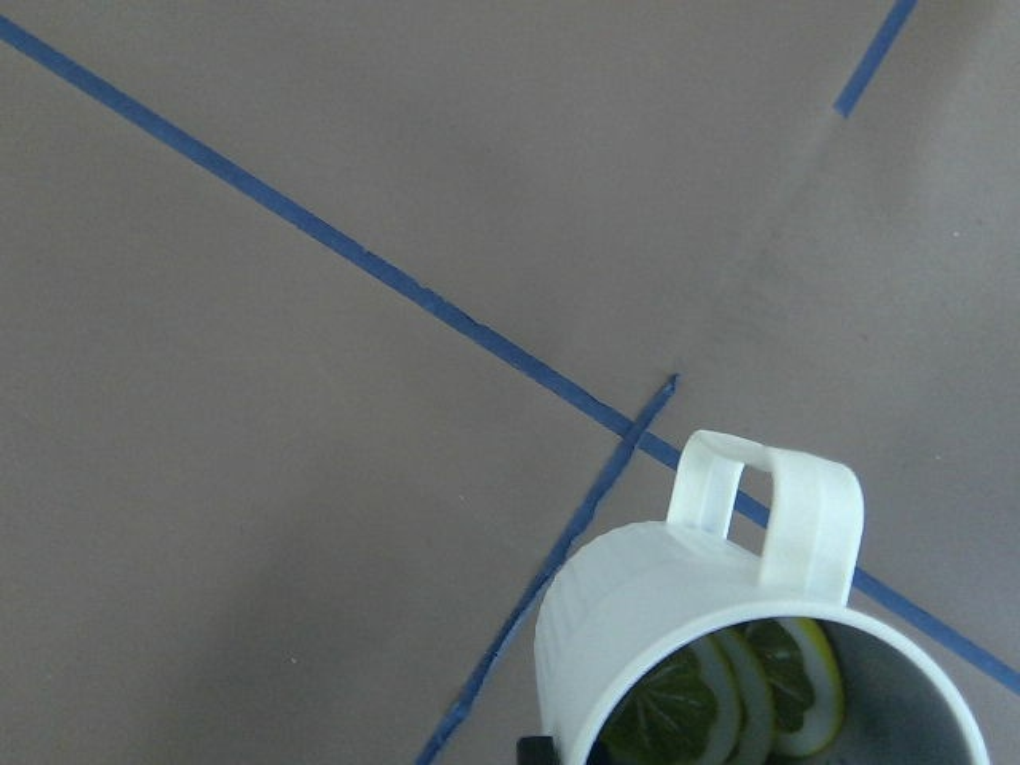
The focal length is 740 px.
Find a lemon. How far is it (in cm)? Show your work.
Position in the image: (791, 646)
Edge pixels: (773, 690), (839, 674)
Size in pixels = sqrt((839 - 773)^2 + (690 - 674)^2) = 68 px
Physical size: about 1.6 cm
Depth = focal length * physical size / size in pixels = 740 * 1.6 / 68 = 17.4 cm
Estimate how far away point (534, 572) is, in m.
0.379
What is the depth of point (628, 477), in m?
0.383
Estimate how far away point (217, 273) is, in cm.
36.4
